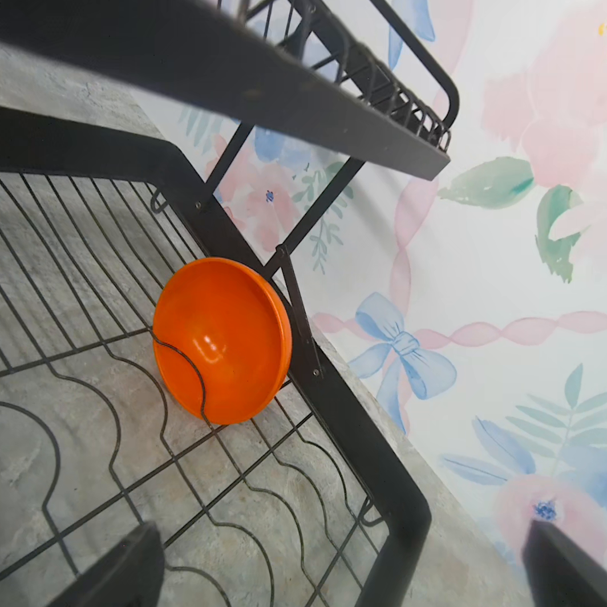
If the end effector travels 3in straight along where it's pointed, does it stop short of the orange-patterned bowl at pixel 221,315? Yes.
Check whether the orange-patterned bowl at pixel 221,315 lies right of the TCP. No.
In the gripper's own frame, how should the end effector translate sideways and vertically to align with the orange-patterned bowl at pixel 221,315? Left: 3.6in and down: 1.5in.
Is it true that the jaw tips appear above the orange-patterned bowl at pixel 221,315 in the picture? No.
